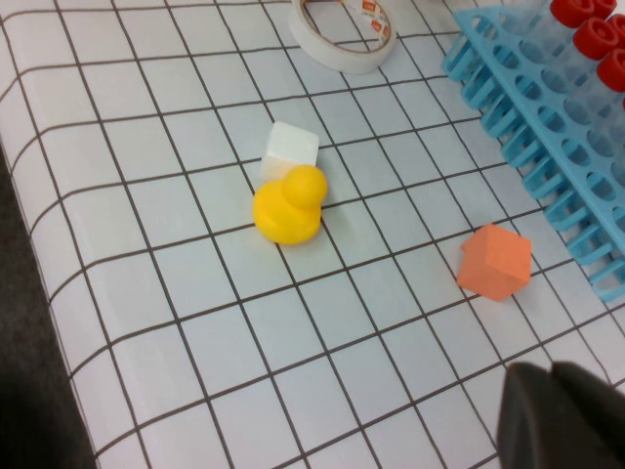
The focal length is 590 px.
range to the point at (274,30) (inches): 18.9
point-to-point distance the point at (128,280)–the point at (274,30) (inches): 9.8
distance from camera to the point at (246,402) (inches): 13.4
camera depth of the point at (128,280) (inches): 13.7
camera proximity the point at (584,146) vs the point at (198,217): point at (198,217)
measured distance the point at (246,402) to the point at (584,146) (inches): 12.9
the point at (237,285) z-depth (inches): 14.6
